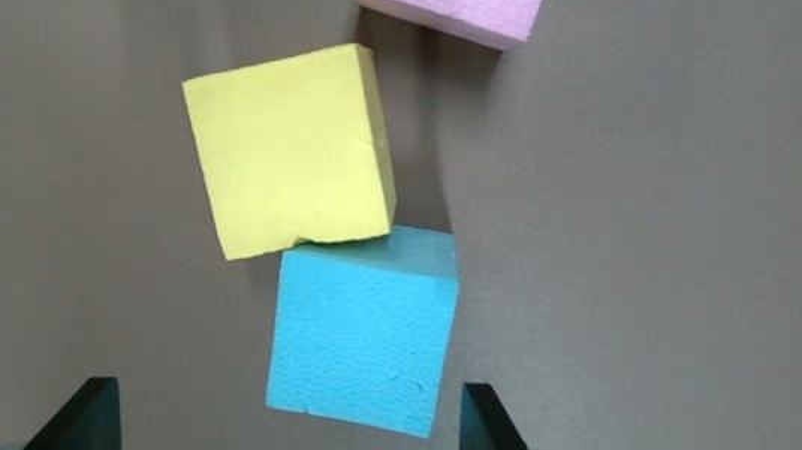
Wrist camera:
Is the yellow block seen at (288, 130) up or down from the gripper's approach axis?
up

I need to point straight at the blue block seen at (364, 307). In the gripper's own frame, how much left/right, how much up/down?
right by 2.2 centimeters and up by 2.2 centimeters

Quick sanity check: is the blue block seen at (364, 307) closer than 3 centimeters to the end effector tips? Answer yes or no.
no

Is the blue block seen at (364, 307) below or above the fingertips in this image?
above

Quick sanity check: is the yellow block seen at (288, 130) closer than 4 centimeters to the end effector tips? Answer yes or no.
no

